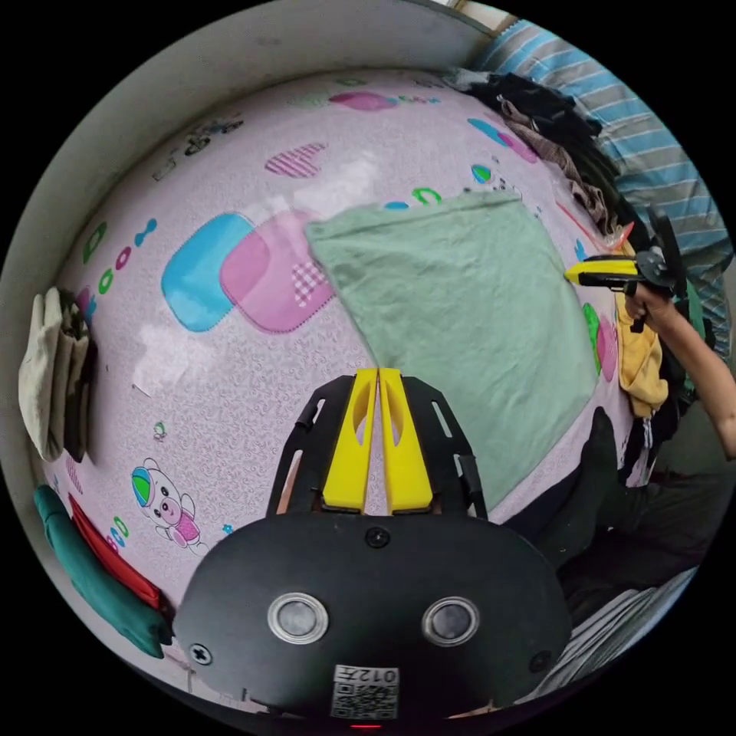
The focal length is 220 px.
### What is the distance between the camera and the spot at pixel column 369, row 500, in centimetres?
22

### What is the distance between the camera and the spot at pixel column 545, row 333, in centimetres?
26

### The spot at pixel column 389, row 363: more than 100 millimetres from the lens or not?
Yes

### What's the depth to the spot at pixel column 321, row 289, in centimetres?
22

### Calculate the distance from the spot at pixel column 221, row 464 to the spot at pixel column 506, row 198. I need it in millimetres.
576

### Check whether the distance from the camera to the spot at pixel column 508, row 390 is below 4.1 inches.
No

